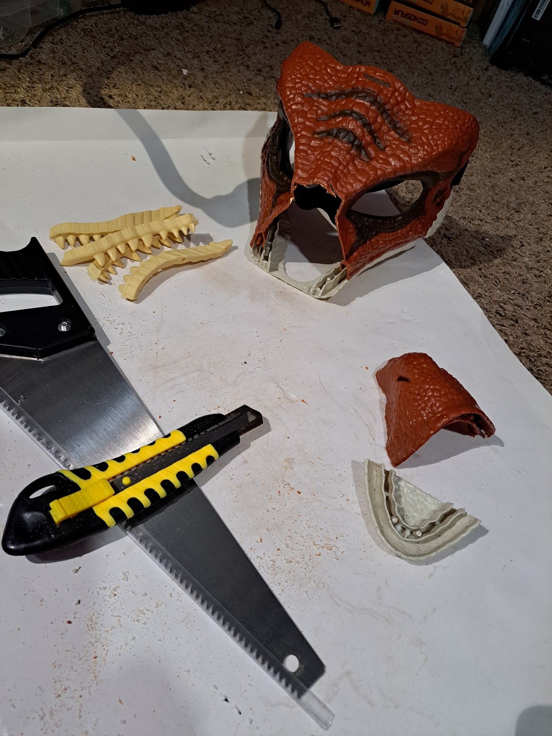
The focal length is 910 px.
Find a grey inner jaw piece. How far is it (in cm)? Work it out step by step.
Location: (320, 243)
Edges: (257, 263), (446, 210)
Apparent size = √((446 - 257)² + (263 - 210)²) = 196 px
Real size ≈ 15.4 cm
Depth = focal length · real size / apparent size = 910 · 15.4 / 196 = 71.5 cm
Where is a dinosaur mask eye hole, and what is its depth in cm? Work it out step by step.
Location: (396, 195)
Edges: (351, 209), (423, 188)
Apparent size = √((423 - 351)² + (209 - 188)²) = 75 px
Real size ≈ 6.4 cm
Depth = focal length · real size / apparent size = 910 · 6.4 / 75 = 77.7 cm
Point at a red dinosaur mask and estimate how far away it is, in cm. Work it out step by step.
Location: (354, 161)
Edges: (279, 276), (403, 86)
Apparent size = √((403 - 279)² + (276 - 86)²) = 227 px
Real size ≈ 15.7 cm
Depth = focal length · real size / apparent size = 910 · 15.7 / 227 = 62.9 cm
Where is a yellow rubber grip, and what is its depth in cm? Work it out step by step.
Location: (126, 460)
Edges: (73, 482), (184, 436)
Apparent size = √((184 - 73)² + (482 - 436)²) = 120 px
Real size ≈ 7.3 cm
Depth = focal length · real size / apparent size = 910 · 7.3 / 120 = 55.4 cm
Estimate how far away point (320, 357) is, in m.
0.649
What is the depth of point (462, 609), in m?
0.562
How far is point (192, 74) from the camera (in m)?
0.850
